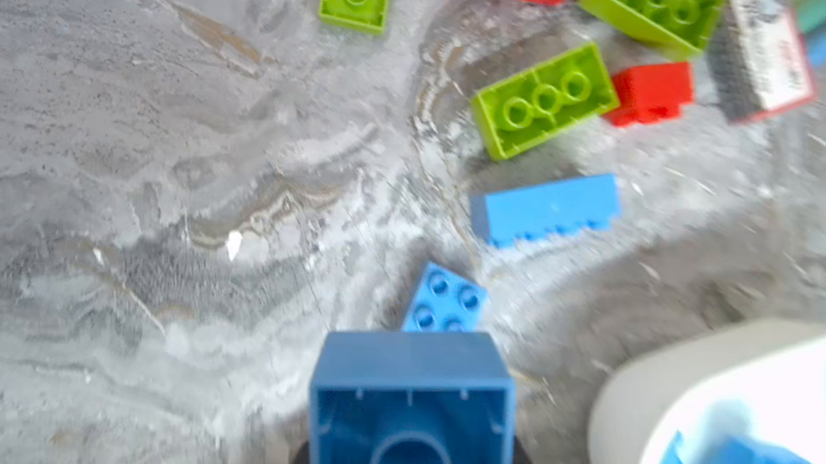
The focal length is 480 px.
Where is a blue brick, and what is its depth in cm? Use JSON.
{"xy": [414, 398], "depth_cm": 7.5}
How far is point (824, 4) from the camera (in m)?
0.256
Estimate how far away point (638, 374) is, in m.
0.231
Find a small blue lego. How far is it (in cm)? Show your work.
Location: (446, 304)
Edges: (414, 295), (478, 322)
Span in pixels = sqrt((478 - 414)**2 + (322 - 295)**2) = 69 px
Real span ~ 3.3 cm
Depth = focal length * real span / span in pixels = 480 * 3.3 / 69 = 23.0 cm
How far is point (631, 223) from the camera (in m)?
0.259
